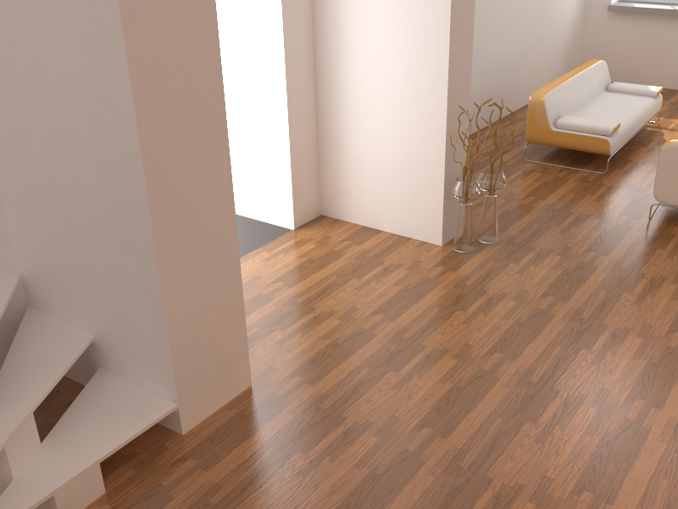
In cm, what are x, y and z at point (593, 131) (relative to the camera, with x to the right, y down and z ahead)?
(233, -113, 681)

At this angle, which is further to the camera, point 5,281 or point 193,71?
point 5,281

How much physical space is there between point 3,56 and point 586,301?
140 inches

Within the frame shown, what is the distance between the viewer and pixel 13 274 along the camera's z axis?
158 inches

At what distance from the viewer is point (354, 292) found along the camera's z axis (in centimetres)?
495

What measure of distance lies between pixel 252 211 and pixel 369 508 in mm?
3353

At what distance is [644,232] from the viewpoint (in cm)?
569

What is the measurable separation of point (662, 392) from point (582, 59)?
7.51m

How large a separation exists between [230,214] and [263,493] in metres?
1.28

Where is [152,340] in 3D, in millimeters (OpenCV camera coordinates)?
(-863, 400, 3519)

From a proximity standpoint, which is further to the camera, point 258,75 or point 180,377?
point 258,75

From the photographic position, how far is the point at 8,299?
3.78 metres

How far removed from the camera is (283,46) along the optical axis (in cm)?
531

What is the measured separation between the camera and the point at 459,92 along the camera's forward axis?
205 inches

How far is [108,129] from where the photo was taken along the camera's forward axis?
313 centimetres

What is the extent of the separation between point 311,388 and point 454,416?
0.77m

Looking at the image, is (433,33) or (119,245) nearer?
(119,245)

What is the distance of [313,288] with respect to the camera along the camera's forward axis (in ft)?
16.5

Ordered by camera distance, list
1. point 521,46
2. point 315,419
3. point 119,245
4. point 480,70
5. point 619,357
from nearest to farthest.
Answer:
point 119,245
point 315,419
point 619,357
point 480,70
point 521,46

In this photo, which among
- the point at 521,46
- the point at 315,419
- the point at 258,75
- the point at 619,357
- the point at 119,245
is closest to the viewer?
the point at 119,245

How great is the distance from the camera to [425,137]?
5.30 metres

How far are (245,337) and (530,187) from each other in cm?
363

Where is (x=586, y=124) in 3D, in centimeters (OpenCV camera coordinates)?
(228, -120, 686)
